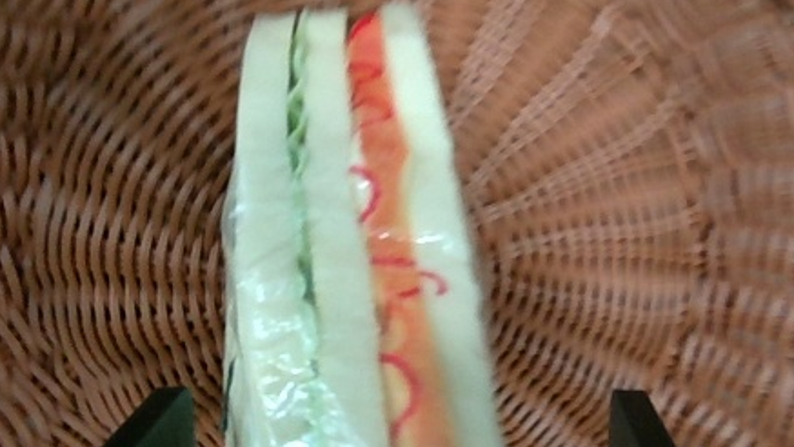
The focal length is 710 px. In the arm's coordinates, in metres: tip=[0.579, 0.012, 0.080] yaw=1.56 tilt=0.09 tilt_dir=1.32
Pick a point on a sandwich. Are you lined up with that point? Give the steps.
Sandwich: pixel (358, 329)
Going straight down, the gripper lands at: (406, 400)
Error right in the picture ≈ -0.010 m
Error up in the picture ≈ 0.025 m
Picture right, in the arm's axes = (cos(yaw), sin(yaw)) = (cos(1.56), sin(1.56)) = (0.011, 1.000)
Picture up, in the arm's axes = (-sin(yaw), cos(yaw)) = (-1.000, 0.011)
Move = error right × picture right + error up × picture up = -0.010 × (0.011, 1.000) + 0.025 × (-1.000, 0.011) = (-0.025, -0.010) m
Goal = tip + move = (0.579, 0.012) + (-0.025, -0.010) = (0.554, 0.002) m
Distance to move = √((-0.025)² + (-0.010)²) = 0.027 m
Lined up (within 0.02 m)? 0.027 ≥ 0.02, so no
